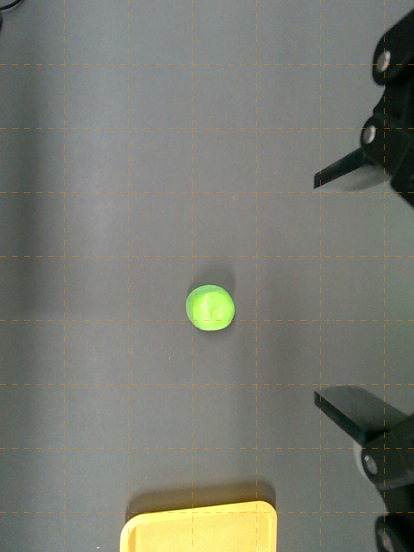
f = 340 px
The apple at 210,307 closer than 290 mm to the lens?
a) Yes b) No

b) No

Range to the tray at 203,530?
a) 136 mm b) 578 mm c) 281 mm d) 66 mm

b) 578 mm

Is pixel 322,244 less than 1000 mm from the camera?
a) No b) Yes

b) Yes

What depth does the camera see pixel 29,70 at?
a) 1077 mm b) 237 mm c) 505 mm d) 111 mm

c) 505 mm

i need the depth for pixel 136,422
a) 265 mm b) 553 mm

b) 553 mm

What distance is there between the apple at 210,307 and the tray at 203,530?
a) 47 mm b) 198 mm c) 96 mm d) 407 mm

d) 407 mm

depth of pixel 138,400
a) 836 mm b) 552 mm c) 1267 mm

b) 552 mm

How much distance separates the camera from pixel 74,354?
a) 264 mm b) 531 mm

b) 531 mm

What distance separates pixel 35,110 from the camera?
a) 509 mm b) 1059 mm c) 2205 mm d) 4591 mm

a) 509 mm

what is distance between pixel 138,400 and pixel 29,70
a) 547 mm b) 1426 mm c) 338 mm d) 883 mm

a) 547 mm

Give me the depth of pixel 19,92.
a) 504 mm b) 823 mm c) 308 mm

a) 504 mm

